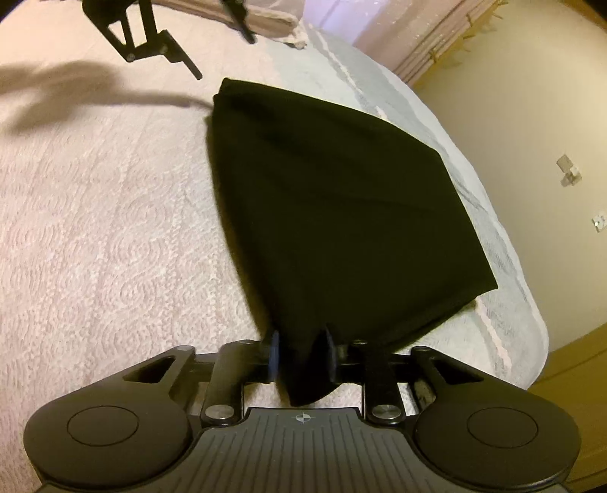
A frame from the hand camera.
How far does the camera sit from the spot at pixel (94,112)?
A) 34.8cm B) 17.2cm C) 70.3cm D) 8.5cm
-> B) 17.2cm
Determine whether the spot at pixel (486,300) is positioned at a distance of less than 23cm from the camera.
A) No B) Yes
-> A) No
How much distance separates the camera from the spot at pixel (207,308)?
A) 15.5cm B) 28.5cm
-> A) 15.5cm
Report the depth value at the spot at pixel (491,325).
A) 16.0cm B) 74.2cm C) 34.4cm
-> C) 34.4cm
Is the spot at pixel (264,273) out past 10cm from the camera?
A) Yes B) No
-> A) Yes
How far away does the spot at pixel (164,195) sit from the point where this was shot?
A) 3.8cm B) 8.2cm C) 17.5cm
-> C) 17.5cm
